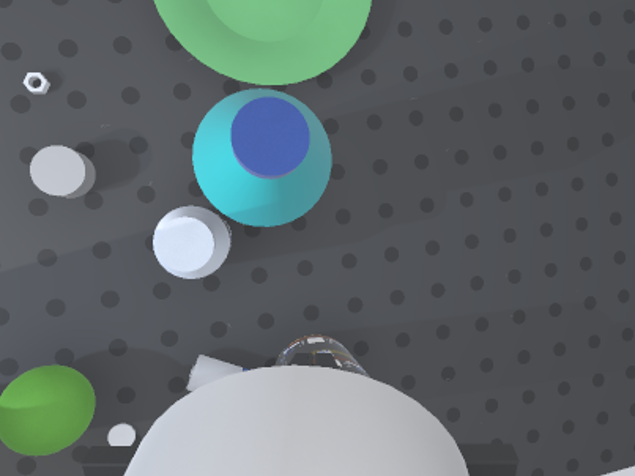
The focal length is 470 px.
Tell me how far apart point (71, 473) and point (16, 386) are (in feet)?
0.30

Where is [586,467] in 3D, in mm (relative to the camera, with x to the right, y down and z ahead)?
(249, 212, 422)

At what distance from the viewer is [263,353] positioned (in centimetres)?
37.3

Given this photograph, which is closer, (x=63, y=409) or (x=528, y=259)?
(x=63, y=409)

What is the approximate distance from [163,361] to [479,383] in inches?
10.35

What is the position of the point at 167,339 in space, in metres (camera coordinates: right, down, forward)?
(-0.112, 0.077, 0.362)

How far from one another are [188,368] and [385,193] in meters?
0.21

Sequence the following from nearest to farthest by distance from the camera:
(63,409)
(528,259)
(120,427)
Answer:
(63,409), (120,427), (528,259)

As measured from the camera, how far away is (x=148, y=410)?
1.185ft

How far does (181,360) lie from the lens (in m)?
0.36

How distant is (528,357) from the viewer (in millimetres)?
410

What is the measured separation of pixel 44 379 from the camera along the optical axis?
0.31 meters

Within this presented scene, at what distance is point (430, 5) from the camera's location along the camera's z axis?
0.39 meters

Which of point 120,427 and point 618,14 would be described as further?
point 618,14

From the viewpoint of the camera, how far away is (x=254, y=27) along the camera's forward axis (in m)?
0.36

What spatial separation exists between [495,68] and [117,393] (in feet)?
1.31

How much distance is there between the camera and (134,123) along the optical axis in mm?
355
